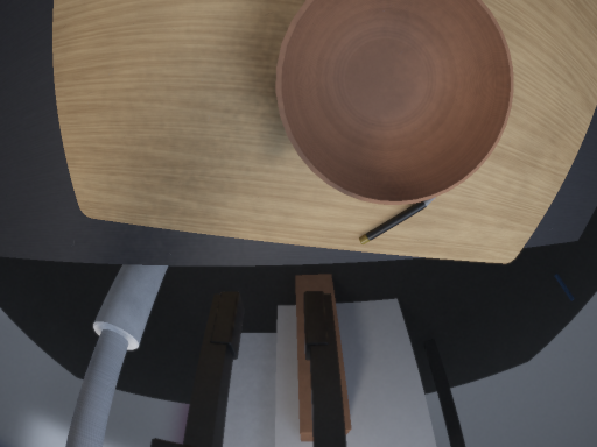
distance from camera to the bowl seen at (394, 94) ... 0.18 m
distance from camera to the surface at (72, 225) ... 0.25 m
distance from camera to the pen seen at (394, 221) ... 0.25 m
